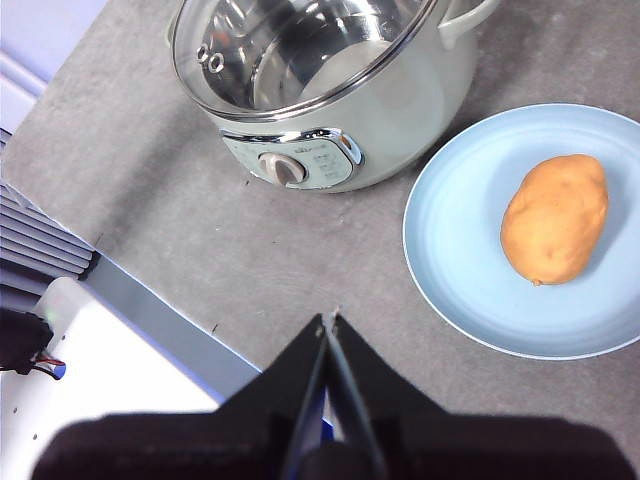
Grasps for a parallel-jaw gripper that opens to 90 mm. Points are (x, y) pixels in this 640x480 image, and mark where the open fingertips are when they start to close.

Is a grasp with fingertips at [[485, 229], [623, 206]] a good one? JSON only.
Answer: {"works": true}

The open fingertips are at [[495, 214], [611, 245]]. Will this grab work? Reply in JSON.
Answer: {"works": true}

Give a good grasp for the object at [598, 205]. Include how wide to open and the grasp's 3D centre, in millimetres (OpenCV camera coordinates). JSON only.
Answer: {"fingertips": [[497, 202], [617, 244]], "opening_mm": 83, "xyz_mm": [161, -12, 323]}

